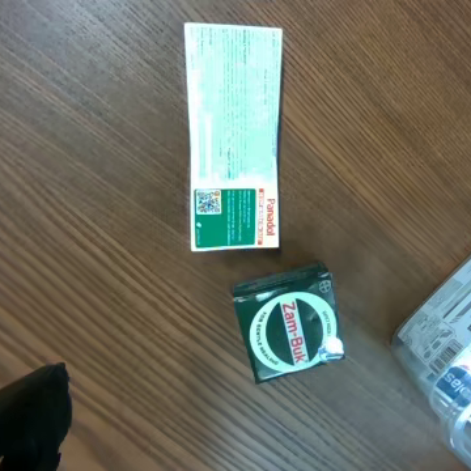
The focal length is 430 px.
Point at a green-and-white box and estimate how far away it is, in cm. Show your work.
Location: (233, 52)
Opposite edges: (190, 137), (276, 137)
Apparent span = 276 − 190 = 86 px
Physical span ≈ 4.6 cm
Depth = focal length × physical span / apparent span = 430 × 4.6 / 86 = 23.0 cm
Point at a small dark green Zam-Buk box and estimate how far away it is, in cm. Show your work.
Location: (285, 305)
Opposite edges: (278, 273), (303, 369)
Apparent span = √((303 − 278)² + (369 − 273)²) = 99 px
Physical span ≈ 6.4 cm
Depth = focal length × physical span / apparent span = 430 × 6.4 / 99 = 27.8 cm
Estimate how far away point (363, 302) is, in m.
0.297
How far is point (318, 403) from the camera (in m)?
0.310
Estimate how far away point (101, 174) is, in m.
0.249
